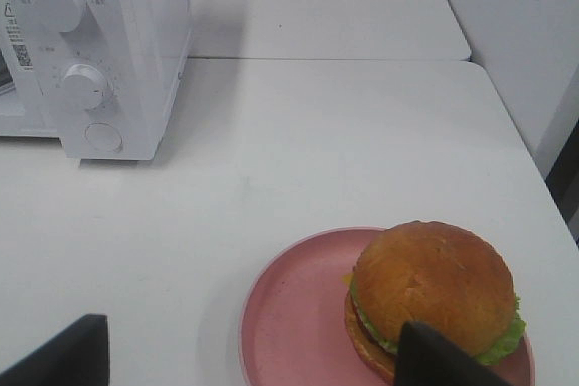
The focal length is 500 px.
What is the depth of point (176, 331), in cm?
40.1
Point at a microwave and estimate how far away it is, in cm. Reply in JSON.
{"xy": [82, 72], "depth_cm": 44.5}
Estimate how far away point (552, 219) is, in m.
0.481
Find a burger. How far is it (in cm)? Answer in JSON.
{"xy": [432, 273], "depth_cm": 30.6}
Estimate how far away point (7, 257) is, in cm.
46.0
